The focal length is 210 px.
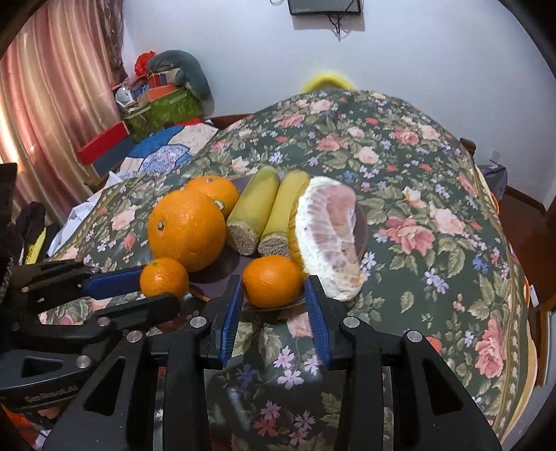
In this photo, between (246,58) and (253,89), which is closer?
(246,58)

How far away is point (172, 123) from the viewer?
3.253ft

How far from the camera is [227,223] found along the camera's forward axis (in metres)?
0.18

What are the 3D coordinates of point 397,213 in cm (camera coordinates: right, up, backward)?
(13.9, 1.8, -20.9)

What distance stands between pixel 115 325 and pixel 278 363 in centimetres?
10.4

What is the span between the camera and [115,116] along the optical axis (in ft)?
3.87

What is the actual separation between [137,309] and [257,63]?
150.8 centimetres

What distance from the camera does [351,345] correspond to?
68 mm

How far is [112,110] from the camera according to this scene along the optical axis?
3.725ft

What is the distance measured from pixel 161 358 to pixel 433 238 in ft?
0.76

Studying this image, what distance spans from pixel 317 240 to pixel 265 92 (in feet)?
4.78

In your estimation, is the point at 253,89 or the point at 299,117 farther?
the point at 253,89

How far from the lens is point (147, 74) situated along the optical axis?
116.3cm

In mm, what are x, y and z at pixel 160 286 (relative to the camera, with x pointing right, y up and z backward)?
(-66, -33, -111)

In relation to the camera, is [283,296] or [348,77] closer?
[283,296]

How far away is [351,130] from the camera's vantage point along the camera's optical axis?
1.144 feet

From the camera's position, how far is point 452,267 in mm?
150

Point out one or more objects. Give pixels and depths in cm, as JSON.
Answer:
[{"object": "pomelo wedge", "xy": [328, 236], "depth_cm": 14.3}]
